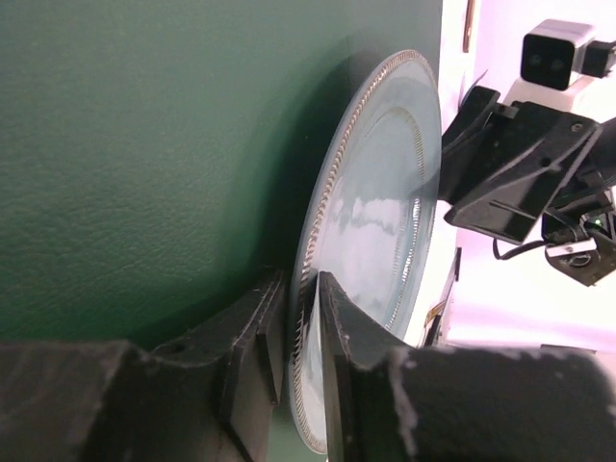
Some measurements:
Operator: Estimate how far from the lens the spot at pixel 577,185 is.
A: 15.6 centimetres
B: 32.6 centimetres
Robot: B
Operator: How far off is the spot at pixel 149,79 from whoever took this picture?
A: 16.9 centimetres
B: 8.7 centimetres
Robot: B
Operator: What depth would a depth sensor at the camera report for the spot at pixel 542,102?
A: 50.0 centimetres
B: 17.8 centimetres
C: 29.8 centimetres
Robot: C
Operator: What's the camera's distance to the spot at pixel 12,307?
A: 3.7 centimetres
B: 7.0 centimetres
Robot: B
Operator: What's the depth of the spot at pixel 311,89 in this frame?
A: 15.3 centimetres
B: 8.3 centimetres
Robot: A
